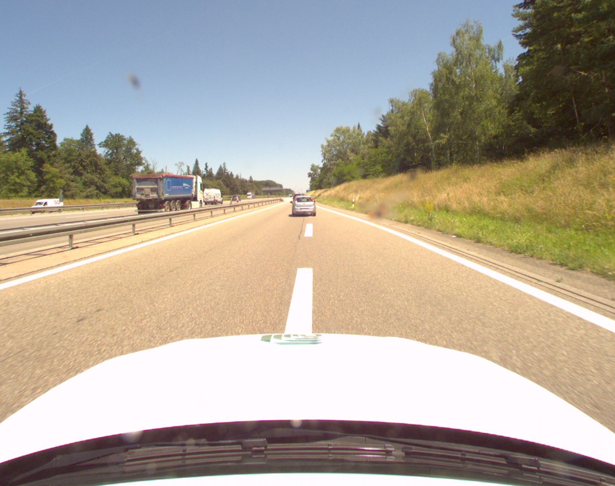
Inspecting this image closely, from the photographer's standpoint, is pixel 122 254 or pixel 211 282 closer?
pixel 211 282

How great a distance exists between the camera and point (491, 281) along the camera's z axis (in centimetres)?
675

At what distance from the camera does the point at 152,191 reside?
2756 cm

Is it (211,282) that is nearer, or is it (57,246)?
(211,282)

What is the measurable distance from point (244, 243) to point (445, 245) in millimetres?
6150

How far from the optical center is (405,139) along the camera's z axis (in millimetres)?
59138

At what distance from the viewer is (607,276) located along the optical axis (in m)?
6.62

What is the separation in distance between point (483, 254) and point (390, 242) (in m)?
2.96

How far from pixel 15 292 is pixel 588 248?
36.8 feet

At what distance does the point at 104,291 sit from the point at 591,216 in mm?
11434

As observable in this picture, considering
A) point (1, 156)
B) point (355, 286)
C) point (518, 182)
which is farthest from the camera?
point (1, 156)

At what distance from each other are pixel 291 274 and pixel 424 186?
21.9 metres

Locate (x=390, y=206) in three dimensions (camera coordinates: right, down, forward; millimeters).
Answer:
(5881, -2647, 27237)

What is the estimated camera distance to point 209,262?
28.7ft

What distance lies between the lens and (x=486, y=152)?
34.9 meters

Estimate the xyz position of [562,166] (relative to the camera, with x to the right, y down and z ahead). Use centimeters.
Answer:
(977, -295, 1482)

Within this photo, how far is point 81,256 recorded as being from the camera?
31.5 ft

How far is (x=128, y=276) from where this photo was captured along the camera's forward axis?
7.22 m

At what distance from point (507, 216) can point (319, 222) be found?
373 inches

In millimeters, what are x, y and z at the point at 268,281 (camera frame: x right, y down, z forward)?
(-709, 647, 6833)

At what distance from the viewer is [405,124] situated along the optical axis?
53.1 metres

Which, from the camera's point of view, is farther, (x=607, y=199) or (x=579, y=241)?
(x=607, y=199)

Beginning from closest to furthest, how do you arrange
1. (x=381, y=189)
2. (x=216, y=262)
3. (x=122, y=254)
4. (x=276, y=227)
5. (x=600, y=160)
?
(x=216, y=262) < (x=122, y=254) < (x=600, y=160) < (x=276, y=227) < (x=381, y=189)
